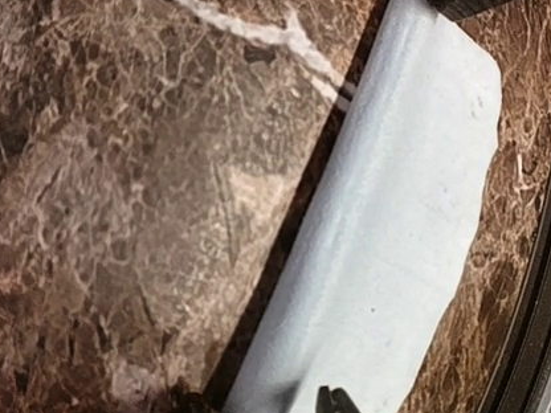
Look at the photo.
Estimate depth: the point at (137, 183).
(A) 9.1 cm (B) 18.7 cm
(A)
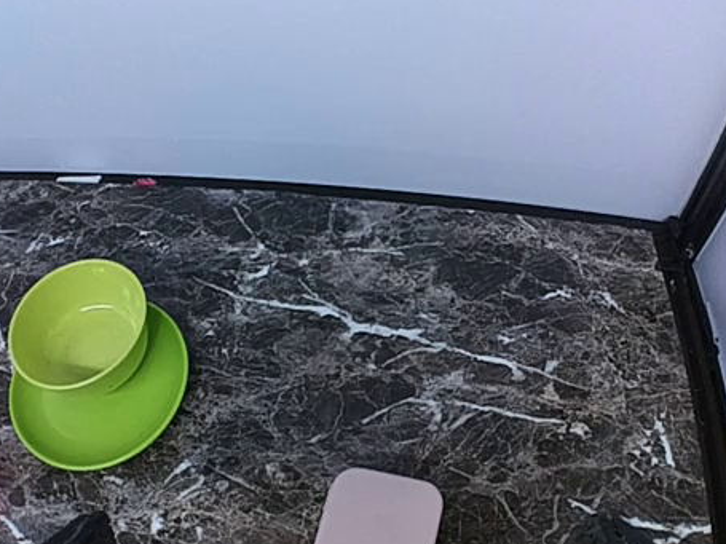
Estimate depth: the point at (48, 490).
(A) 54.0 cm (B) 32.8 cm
(B)
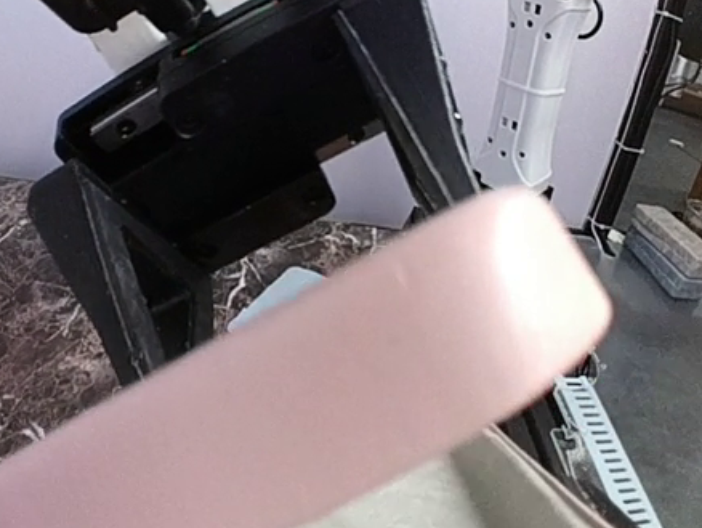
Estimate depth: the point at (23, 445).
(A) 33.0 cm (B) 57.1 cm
(A)
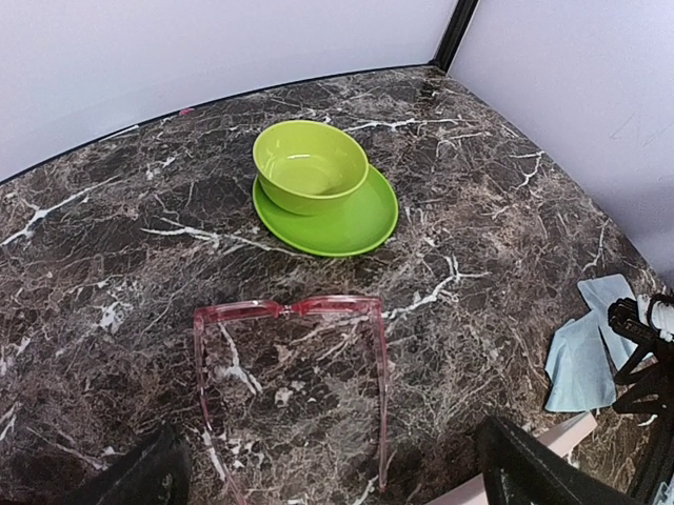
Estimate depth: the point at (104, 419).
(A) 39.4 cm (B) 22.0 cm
(B)
